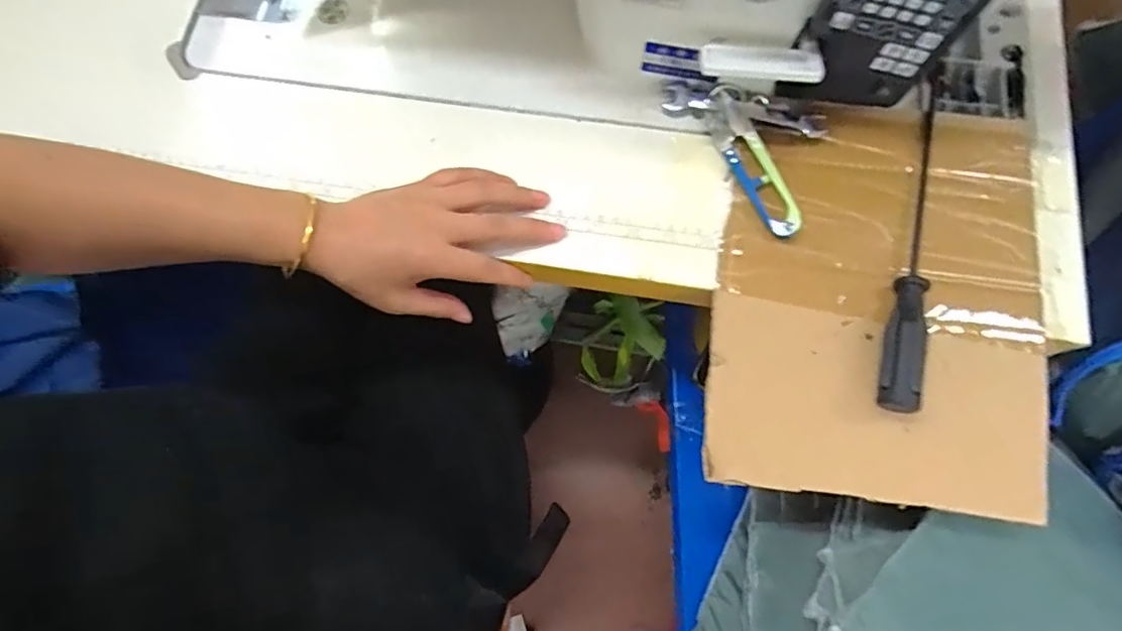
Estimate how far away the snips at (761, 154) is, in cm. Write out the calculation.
Edge pixels: (711, 93), (795, 234)
Real size parallel to the image plane ≈ 11.9 cm
Size in the image = √((795 - 711)² + (234 - 93)²) = 164 px
Focal length ≈ 560 px
Depth = focal length · real size / size in the image = 560 · 11.9 / 164 = 40.6 cm
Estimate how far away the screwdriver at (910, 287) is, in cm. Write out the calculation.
Edge pixels: (933, 86), (898, 413)
Real size parallel to the image plane ≈ 22.5 cm
Size in the image = √((933 - 898)² + (413 - 86)²) = 329 px
Depth = focal length · real size / size in the image = 560 · 22.5 / 329 = 38.3 cm
